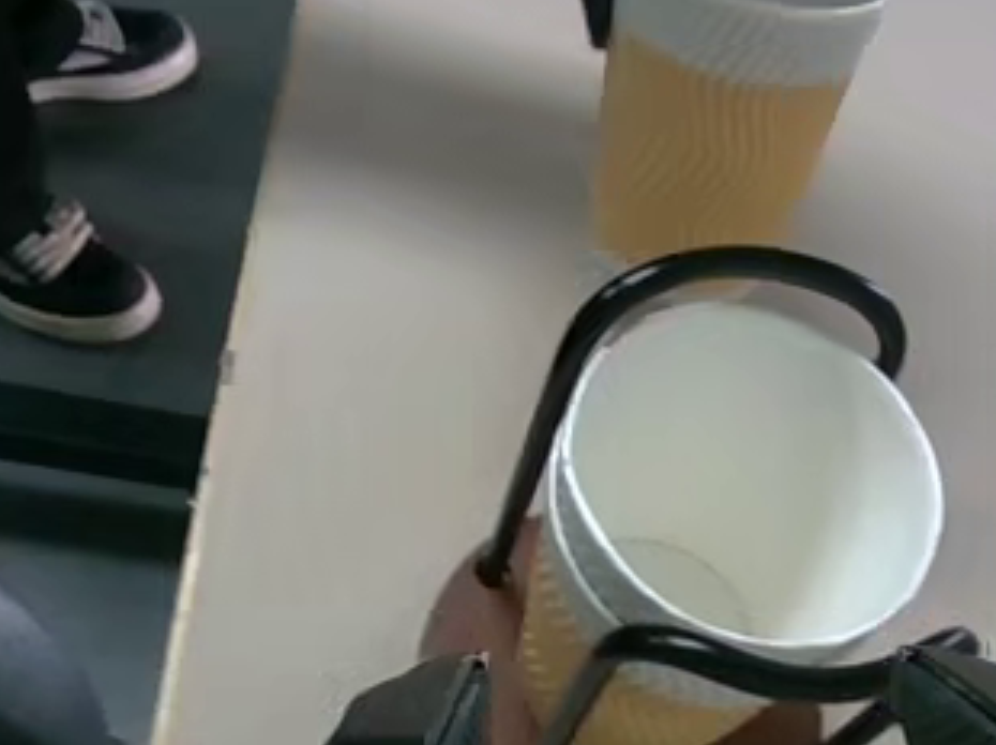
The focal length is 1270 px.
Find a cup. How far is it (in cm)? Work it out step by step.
Location: (743, 36)
Opposite edges: (604, 77), (837, 107)
Apparent size = √((837 - 604)² + (107 - 77)²) = 235 px
Actual size ≈ 6.0 cm
Distance from the camera = focal length × actual size / apparent size = 1270 × 6.0 / 235 = 32.4 cm
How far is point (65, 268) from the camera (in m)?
1.172
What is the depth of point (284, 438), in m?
0.346
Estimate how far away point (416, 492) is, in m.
0.347
